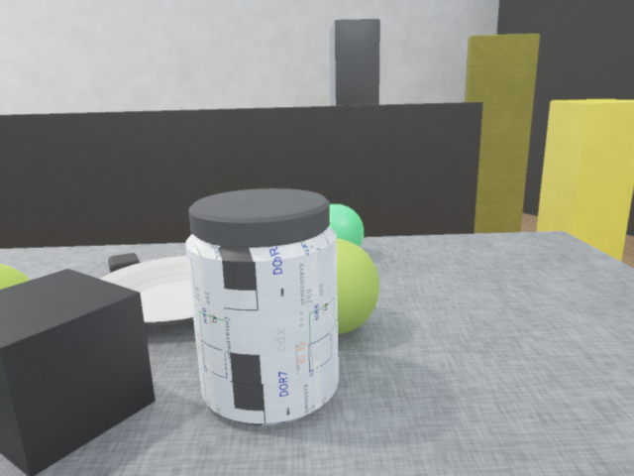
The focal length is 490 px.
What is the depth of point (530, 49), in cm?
222.1
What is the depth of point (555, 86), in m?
3.623
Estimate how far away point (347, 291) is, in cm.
32.7
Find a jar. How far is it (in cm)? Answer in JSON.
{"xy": [264, 302], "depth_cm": 23.8}
